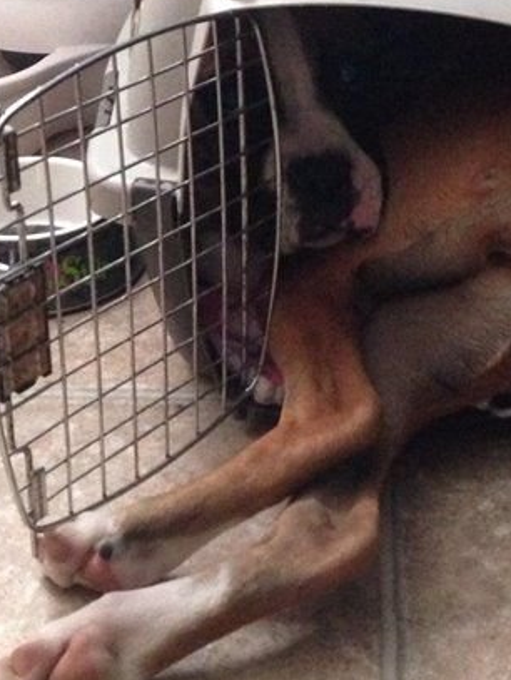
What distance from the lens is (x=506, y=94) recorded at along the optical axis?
1.11 m

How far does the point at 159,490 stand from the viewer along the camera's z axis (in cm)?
106

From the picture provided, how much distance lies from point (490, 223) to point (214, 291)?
0.69ft

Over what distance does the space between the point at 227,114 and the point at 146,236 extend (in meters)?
0.14

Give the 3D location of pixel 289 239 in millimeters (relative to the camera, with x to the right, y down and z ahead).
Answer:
(26, -75, 1077)

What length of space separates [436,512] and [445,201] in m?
0.23

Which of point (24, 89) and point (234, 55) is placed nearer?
point (234, 55)

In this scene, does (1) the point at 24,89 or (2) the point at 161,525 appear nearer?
(2) the point at 161,525

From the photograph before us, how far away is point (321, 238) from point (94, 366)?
0.25m

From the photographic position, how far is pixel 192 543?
950mm

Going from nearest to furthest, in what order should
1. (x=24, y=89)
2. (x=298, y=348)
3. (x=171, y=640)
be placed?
1. (x=171, y=640)
2. (x=298, y=348)
3. (x=24, y=89)

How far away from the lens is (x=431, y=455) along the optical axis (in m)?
1.10

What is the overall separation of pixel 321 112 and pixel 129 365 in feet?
0.94

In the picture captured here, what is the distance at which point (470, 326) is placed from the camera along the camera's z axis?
1061mm

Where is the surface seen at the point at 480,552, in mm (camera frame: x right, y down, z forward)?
(155, 146, 1002)

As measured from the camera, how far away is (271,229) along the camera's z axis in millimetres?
1094

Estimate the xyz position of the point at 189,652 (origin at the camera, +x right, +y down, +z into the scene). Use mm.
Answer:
(-39, 187, 895)

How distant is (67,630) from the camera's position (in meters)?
0.88

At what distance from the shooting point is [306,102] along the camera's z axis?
3.51 ft

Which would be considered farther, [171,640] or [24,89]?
[24,89]

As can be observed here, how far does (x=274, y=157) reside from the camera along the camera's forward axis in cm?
105

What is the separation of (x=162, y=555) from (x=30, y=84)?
2.06 ft

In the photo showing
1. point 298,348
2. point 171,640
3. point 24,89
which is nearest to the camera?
point 171,640
